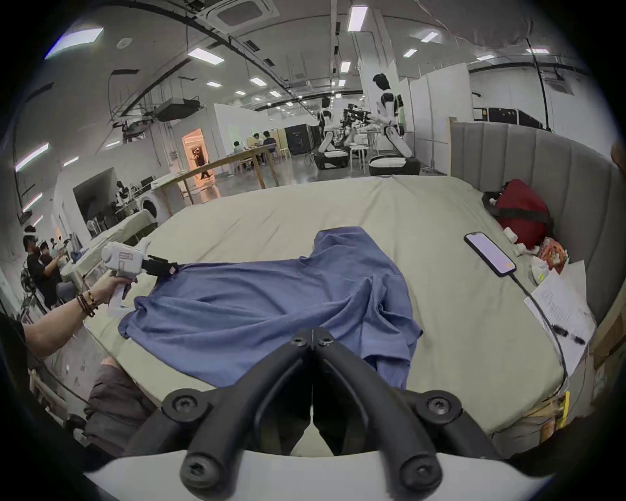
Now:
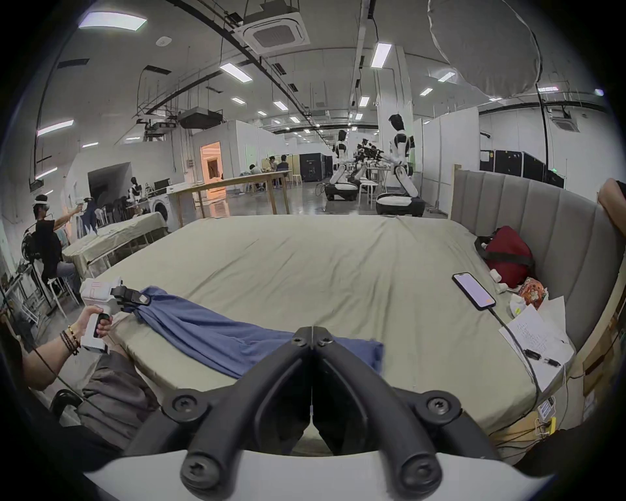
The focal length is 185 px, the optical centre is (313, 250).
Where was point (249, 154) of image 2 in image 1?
[233, 135]
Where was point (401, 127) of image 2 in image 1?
[387, 87]
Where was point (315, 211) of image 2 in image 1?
[307, 181]
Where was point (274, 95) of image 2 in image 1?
[250, 72]
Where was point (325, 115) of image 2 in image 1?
[306, 86]
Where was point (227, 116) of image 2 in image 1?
[204, 101]
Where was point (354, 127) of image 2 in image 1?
[338, 94]
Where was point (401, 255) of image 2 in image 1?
[403, 215]
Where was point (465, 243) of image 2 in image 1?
[472, 200]
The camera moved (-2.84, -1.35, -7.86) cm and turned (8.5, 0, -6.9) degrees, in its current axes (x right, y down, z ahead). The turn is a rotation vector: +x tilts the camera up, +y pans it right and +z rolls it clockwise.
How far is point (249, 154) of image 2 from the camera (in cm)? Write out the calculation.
In image 1: (233, 135)
Lens distortion: too large to triangulate
Estimated depth ≈ 684.9 cm
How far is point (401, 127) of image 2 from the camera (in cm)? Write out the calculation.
In image 1: (387, 87)
Lens distortion: too large to triangulate
Estimated depth ≈ 200.1 cm
